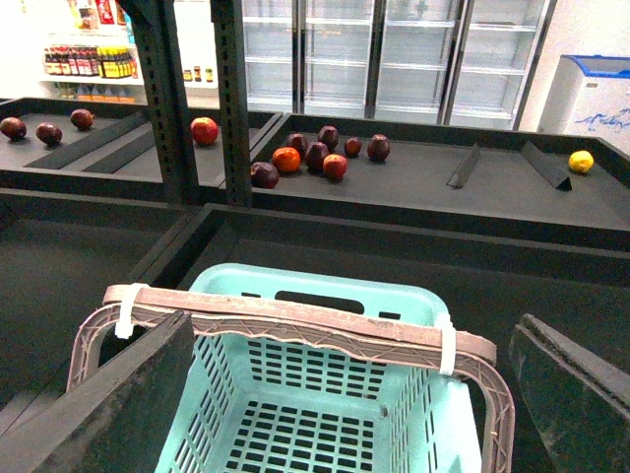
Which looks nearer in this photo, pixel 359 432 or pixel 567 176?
pixel 359 432

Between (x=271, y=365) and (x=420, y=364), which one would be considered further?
(x=271, y=365)

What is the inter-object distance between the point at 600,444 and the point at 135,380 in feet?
0.292

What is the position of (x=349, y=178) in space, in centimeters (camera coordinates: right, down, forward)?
(11.1, -19.8, 124.4)

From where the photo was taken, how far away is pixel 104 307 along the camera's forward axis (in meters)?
0.286

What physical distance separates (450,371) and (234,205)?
28.50 inches

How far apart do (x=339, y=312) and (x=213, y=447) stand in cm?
29.9

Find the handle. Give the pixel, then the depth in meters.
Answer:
(296, 319), 0.263 meters

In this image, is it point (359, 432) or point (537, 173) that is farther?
point (537, 173)

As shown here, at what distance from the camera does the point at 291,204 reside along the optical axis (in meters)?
0.959

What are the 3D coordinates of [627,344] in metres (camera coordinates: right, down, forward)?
(0.519, 0.171, 0.646)

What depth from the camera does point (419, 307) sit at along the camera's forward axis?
44.2 cm

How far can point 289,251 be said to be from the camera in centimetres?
86.2

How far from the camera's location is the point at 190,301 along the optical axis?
0.276m

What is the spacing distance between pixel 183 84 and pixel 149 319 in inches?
27.12

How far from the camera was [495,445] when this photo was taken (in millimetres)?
235

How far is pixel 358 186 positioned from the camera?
1.197 metres

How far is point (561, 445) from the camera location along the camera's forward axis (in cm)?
8.2

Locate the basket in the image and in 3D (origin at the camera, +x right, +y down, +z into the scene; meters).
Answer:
(325,378), at (0.014, 0.183, 0.524)
